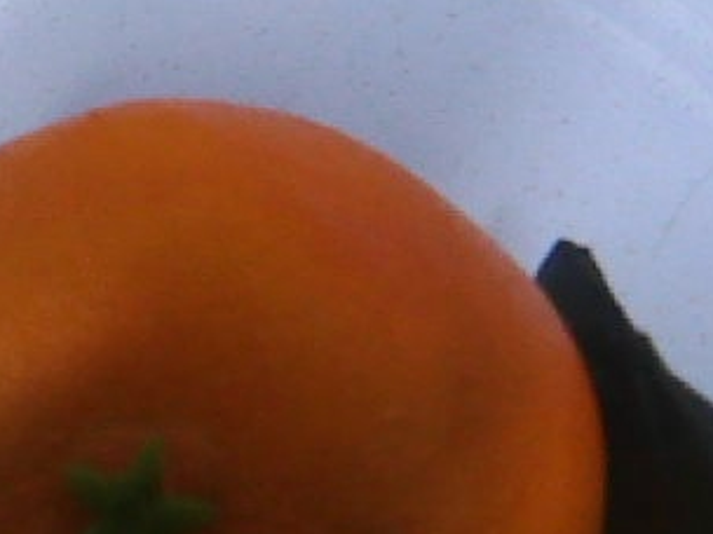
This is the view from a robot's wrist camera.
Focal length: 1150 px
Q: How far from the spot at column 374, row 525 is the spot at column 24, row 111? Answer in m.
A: 0.106 meters
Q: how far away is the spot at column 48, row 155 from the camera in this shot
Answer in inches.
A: 3.6 inches
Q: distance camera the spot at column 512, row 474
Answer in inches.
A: 3.5 inches
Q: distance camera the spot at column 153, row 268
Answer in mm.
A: 83 millimeters
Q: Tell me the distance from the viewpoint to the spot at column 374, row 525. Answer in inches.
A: 3.2 inches
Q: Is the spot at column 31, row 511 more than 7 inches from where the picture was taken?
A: no
